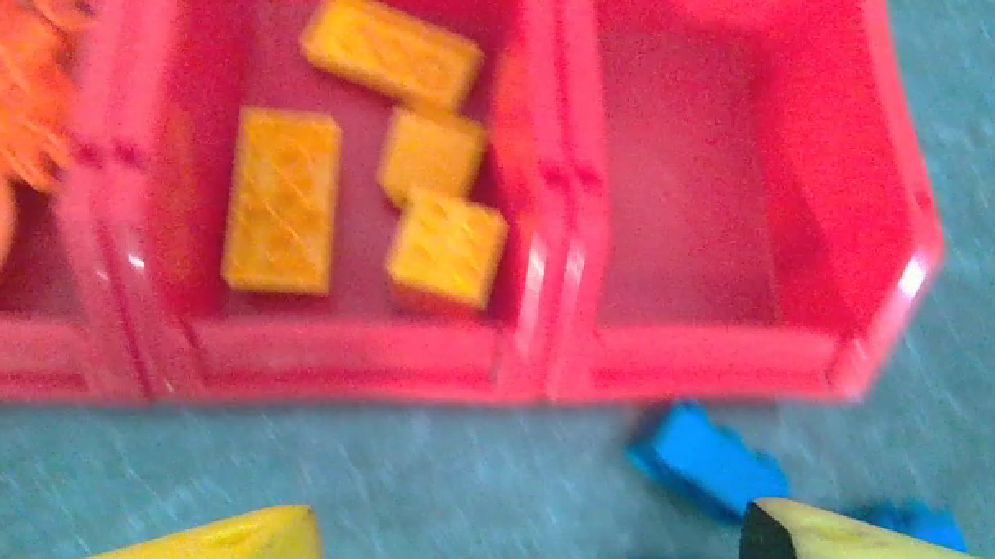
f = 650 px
**Question:** If this shot were displayed mirrored, like a selfie preview, is the yellow plastic lego brick at 286,179 on the left or right of the blue plastic brick at 700,459? Format: JSON
**Answer:** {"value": "right"}

**Question:** Camera's view: is rightward or leftward the way to push the yellow plastic lego brick at 286,179 so it ends up touching the blue plastic brick at 700,459? Format: JSON
**Answer:** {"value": "rightward"}

**Question:** Scanning the image from left to right, would you reach the small yellow plastic brick at 358,40 before or after the gripper? Format: JSON
**Answer:** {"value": "before"}

